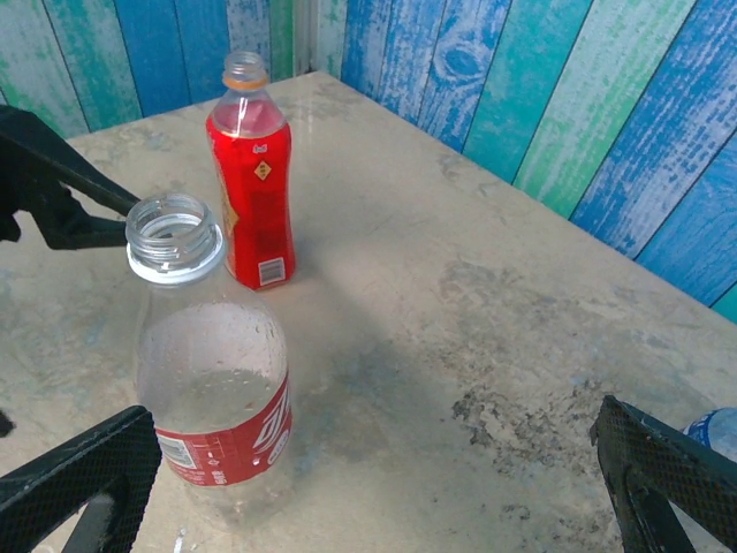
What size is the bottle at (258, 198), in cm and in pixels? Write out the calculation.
True span ≈ 20.8 cm
Endpoints: (236, 51), (272, 283)
Span in the image = √((272 - 236)² + (283 - 51)²) = 235 px
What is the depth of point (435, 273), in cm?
49.8
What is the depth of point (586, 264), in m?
0.535
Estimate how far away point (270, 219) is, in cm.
39.1
